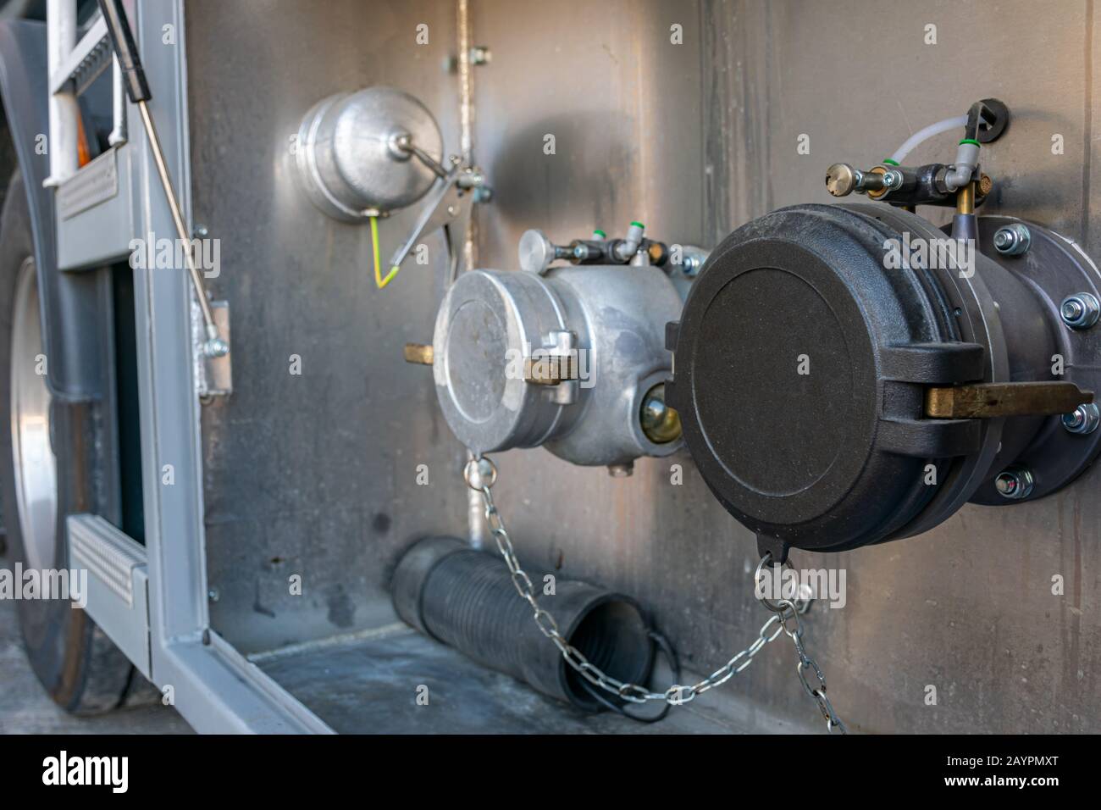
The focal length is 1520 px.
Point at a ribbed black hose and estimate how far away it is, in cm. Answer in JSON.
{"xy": [507, 624], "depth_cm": 178.4}
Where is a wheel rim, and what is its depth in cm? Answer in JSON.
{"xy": [31, 425], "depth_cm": 252.9}
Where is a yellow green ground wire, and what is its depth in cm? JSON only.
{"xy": [377, 260], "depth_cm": 198.1}
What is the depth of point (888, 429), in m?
1.228
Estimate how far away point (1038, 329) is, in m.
1.337
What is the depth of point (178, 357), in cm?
182.0
